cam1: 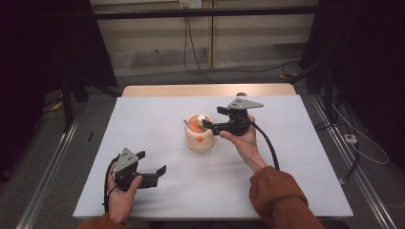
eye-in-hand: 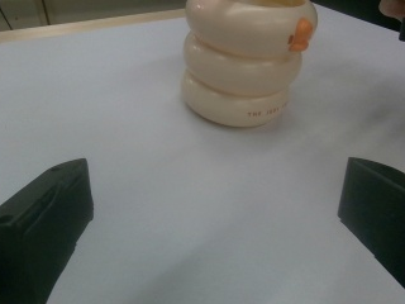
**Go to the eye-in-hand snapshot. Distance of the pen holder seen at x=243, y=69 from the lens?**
Close to 8.2 inches.

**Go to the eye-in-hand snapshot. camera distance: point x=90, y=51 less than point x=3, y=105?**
Nope

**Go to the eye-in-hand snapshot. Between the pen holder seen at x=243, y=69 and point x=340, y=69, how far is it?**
Straight line: 8.7 inches.

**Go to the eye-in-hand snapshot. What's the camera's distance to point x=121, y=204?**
I'd estimate 7.0 inches.

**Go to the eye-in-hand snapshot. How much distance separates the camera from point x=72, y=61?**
11.9 inches from the camera.

